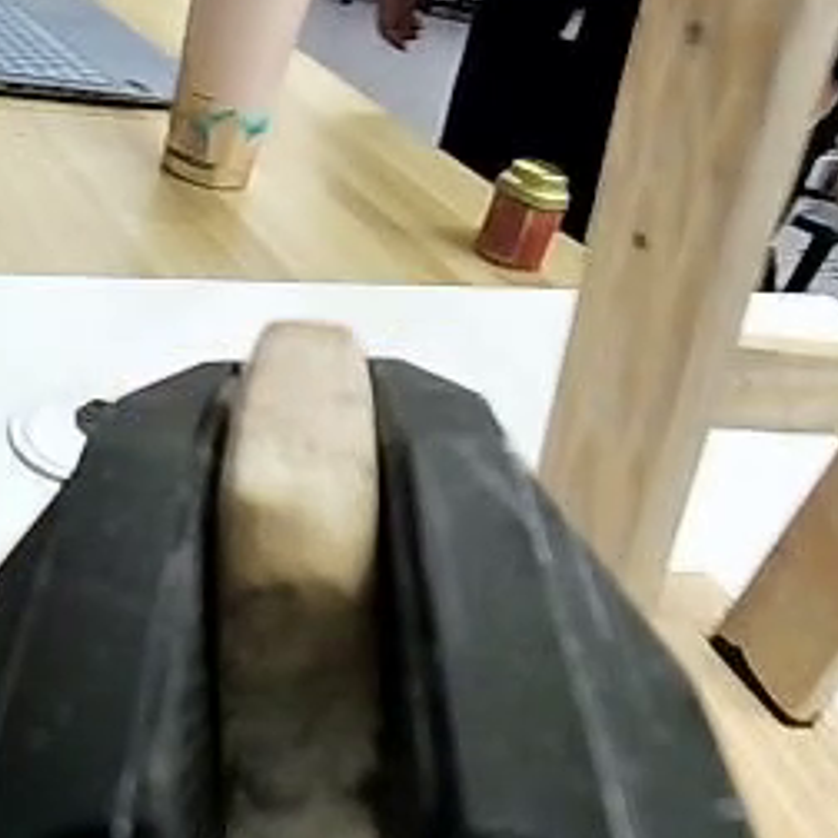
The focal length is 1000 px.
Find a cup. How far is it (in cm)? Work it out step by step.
Location: (241, 31)
Opposite edges: (187, 26), (288, 59)
Size in the image = sqrt((288 - 187)^2 + (59 - 26)^2) = 106 px
Actual size: about 6.7 cm
Depth = focal length * actual size / size in the image = 1000 * 6.7 / 106 = 63.2 cm
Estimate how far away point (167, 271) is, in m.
0.550
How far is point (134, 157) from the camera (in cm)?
68.5
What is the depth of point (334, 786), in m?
0.076
